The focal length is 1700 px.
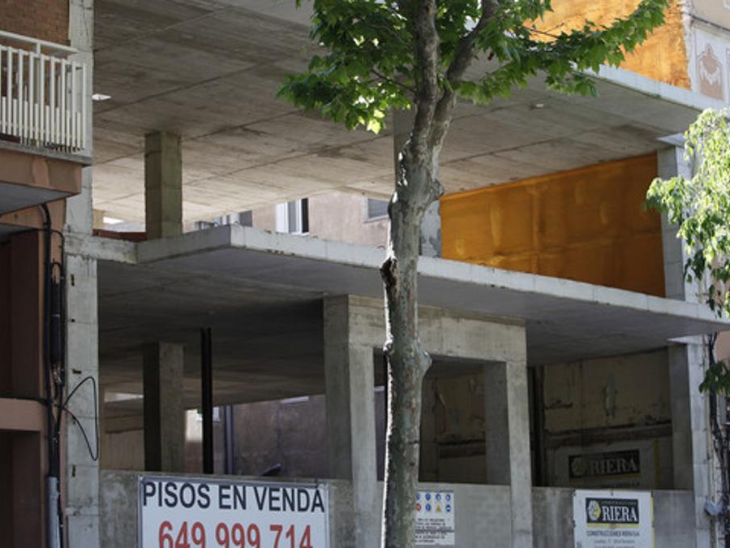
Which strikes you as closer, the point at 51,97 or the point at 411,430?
the point at 411,430

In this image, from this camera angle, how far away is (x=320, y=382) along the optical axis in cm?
3476

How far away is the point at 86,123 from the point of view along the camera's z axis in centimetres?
1815

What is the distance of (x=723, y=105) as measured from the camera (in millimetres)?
27524

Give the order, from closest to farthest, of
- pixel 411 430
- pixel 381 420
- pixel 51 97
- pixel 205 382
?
pixel 411 430
pixel 51 97
pixel 205 382
pixel 381 420

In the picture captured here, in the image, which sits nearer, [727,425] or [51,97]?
[51,97]

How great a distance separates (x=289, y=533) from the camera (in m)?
21.9

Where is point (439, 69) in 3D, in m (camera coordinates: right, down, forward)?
(0.70, -1.93, 15.99)

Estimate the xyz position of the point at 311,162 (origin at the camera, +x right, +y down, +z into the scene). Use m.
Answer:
(-0.93, -1.95, 29.76)

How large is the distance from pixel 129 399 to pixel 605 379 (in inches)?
562

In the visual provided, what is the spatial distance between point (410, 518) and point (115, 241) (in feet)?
24.2

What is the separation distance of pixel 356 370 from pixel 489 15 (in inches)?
360

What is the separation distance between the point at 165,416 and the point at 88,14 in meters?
10.2

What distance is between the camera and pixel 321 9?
15.5 metres

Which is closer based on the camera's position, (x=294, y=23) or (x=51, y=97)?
(x=51, y=97)

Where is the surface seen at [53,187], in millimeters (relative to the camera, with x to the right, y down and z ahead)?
(-3237, -892, 17641)

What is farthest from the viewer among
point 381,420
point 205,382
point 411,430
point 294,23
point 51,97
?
point 381,420

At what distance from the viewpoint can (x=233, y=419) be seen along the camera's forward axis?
45.3 meters

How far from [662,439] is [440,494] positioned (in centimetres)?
630

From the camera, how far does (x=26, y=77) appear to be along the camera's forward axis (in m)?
18.9

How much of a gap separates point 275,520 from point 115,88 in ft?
22.4

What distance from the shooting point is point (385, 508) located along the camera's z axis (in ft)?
47.5

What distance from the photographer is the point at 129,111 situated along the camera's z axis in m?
25.5
